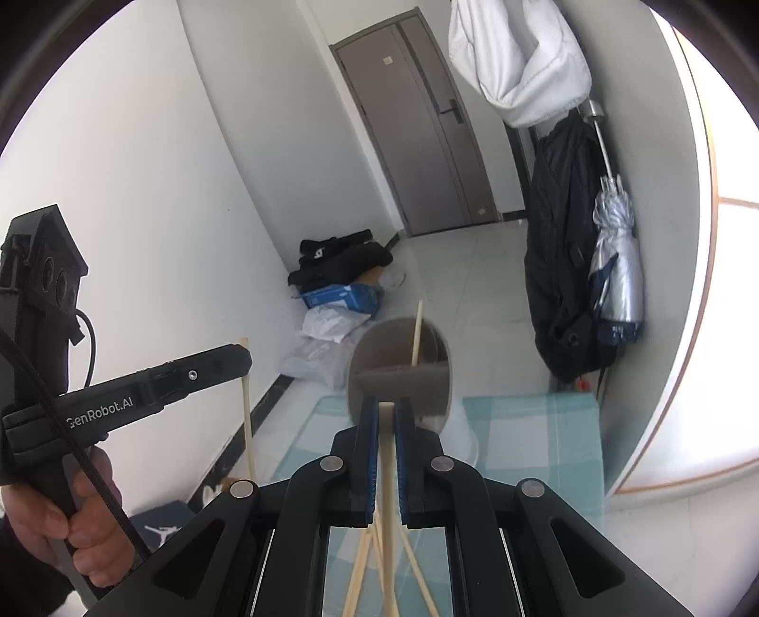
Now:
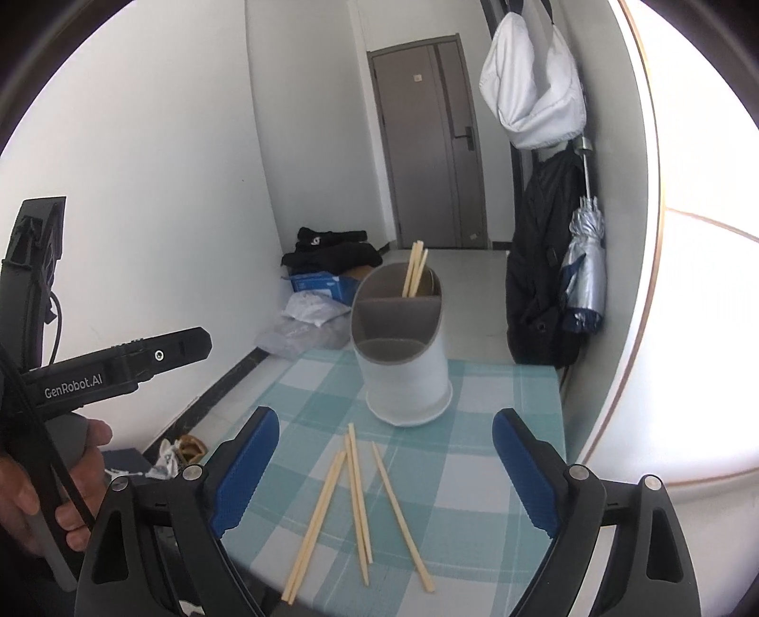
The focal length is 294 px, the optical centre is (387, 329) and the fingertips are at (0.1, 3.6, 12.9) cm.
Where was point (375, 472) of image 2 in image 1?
[402, 552]
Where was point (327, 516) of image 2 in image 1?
[359, 600]
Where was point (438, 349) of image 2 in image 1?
[457, 409]
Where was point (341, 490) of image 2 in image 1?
[370, 572]
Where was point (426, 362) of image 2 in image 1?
[447, 429]
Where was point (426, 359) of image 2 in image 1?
[446, 428]
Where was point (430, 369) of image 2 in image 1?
[451, 433]
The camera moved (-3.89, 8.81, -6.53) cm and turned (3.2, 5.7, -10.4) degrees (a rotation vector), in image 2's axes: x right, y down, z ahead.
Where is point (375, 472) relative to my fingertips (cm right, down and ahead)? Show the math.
Match in image 1: (402, 552)
Lens distortion: too large to triangulate
Depth ≈ 29.7 cm
Right of the camera ≈ -1.3 cm
Down from the camera ≈ 15.7 cm
Offset = (right, down, depth) - fingertips = (-1.3, 15.7, 29.7) - (0.1, 3.6, 12.9) = (-1.4, 12.1, 16.8) cm
Would the fingertips close on that exact spot? no
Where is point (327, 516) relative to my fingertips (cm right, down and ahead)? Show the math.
Match in image 1: (359, 600)
Lens distortion: too large to triangulate
Depth ≈ 25.1 cm
Right of the camera ≈ -6.1 cm
Down from the camera ≈ 19.0 cm
Offset = (right, down, depth) - fingertips = (-6.1, 19.0, 25.1) - (0.1, 3.6, 12.9) = (-6.2, 15.4, 12.2) cm
Would the fingertips close on that exact spot? no
